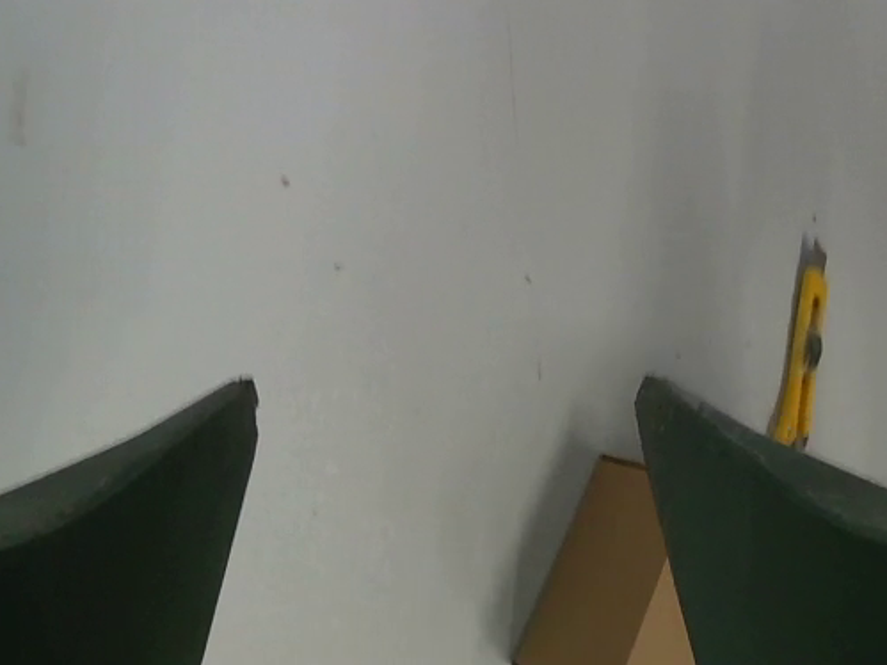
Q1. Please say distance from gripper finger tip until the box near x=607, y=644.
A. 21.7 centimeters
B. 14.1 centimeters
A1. A

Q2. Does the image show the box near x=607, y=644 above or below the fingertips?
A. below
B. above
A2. A

